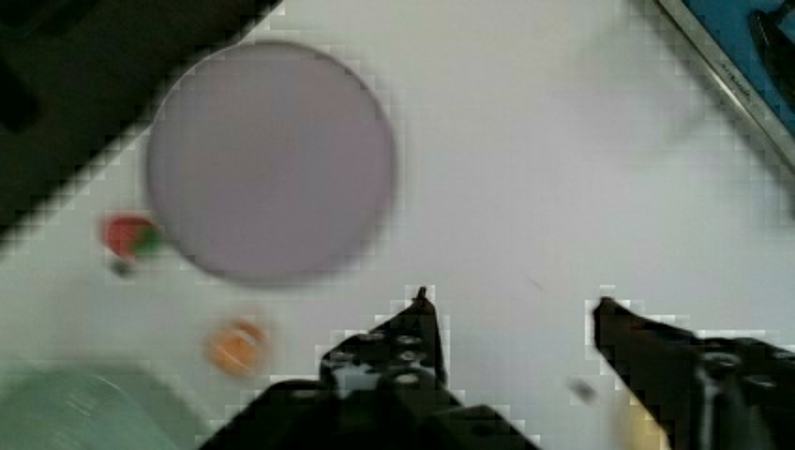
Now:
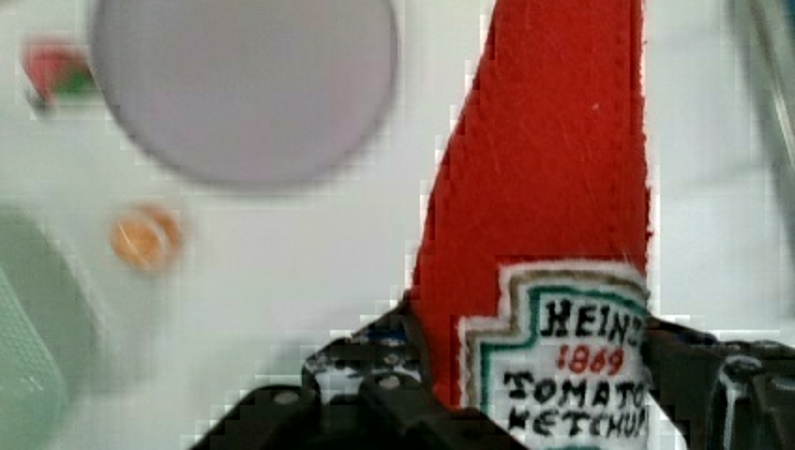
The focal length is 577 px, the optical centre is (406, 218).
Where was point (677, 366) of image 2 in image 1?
on the gripper
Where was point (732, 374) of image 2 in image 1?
on the gripper
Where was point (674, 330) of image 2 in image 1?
on the gripper
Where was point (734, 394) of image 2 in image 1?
on the gripper
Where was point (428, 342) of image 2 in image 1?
moved
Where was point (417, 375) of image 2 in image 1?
on the gripper
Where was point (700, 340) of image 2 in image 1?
on the gripper
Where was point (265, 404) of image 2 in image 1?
on the gripper
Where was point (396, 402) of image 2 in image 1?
on the gripper
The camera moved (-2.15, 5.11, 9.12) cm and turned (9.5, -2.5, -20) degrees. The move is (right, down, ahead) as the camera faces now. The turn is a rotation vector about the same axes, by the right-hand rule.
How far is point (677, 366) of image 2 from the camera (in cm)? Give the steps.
Same point in image 1: it moves with the camera, so can't triangulate
Depth by eye ~ 12.9 cm
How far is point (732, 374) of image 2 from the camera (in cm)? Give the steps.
Same point in image 1: it moves with the camera, so can't triangulate
Depth by eye ~ 11.7 cm
